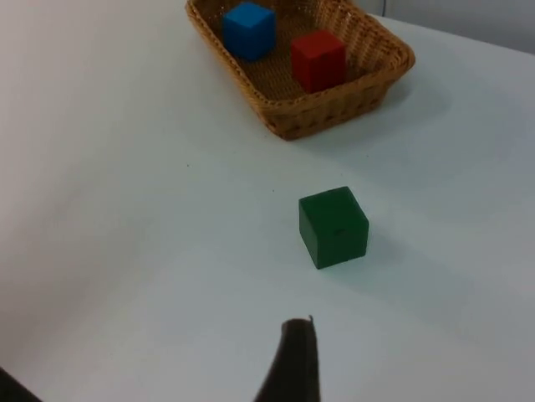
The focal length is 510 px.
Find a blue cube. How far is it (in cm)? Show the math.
Location: (249, 23)
Endpoints: (223, 31), (275, 31)
Span in the image = 275 - 223 = 52 px
True span: about 6.8 cm
Distance from the camera = focal length * true span / span in the image = 510 * 6.8 / 52 = 66.7 cm
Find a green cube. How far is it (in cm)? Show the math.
Location: (333, 222)
Endpoints: (323, 191), (344, 260)
Span in the image = sqrt((344 - 323)^2 + (260 - 191)^2) = 72 px
True span: about 6.6 cm
Distance from the camera = focal length * true span / span in the image = 510 * 6.6 / 72 = 46.8 cm
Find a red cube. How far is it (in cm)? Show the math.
Location: (318, 54)
Endpoints: (291, 63), (345, 58)
Span in the image = sqrt((345 - 291)^2 + (63 - 58)^2) = 54 px
True span: about 6.7 cm
Distance from the camera = focal length * true span / span in the image = 510 * 6.7 / 54 = 63.3 cm
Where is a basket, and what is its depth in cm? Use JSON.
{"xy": [294, 113], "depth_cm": 53.4}
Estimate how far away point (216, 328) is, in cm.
43.7
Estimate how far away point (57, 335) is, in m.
0.44
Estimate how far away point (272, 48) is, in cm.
69.8
